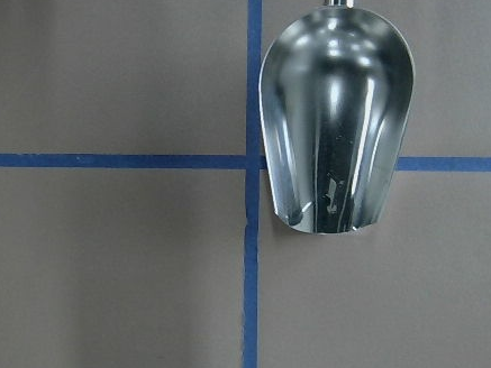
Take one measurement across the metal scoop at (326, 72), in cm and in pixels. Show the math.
Real size ~ 9.4 cm
Edge pixels: (261, 72), (412, 72)
Apparent size = 412 - 261 = 151 px
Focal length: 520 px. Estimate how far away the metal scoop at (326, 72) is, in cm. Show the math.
Distance from the camera = focal length * real size / apparent size = 520 * 9.4 / 151 = 32.4 cm
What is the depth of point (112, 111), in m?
0.380
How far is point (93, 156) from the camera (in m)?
0.379
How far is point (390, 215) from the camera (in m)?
0.362
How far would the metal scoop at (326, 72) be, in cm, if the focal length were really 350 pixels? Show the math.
Distance from the camera = focal length * real size / apparent size = 350 * 9.4 / 151 = 21.8 cm
